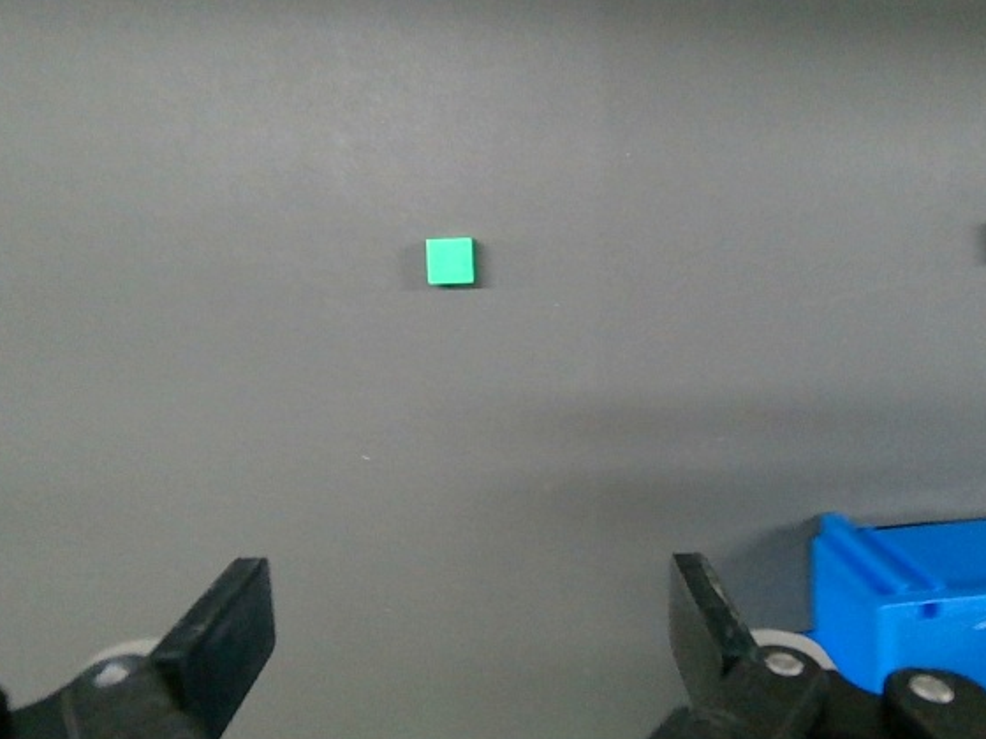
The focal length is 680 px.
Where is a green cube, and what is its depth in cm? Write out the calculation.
Location: (449, 256)
Edges: (426, 261), (474, 261)
Span in the image = 474 - 426 = 48 px
Physical span ≈ 3.7 cm
Depth = focal length · physical span / span in the image = 680 · 3.7 / 48 = 52.4 cm
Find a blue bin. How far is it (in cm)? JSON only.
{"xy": [971, 599], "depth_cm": 45.7}
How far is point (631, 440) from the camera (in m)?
0.594
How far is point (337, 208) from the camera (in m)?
0.559
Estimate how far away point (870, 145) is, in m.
0.554
